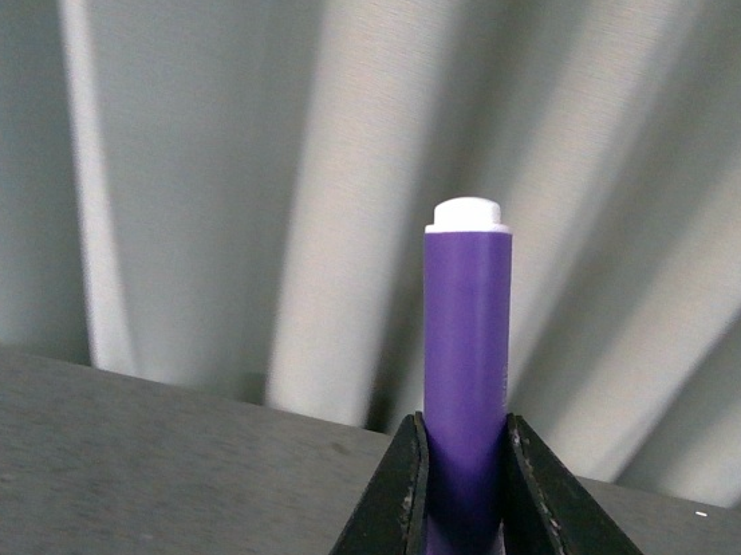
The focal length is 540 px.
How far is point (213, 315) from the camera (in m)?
0.429
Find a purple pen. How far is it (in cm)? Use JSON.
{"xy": [468, 243], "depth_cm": 8.8}
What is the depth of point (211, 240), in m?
0.389
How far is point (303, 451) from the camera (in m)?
0.418
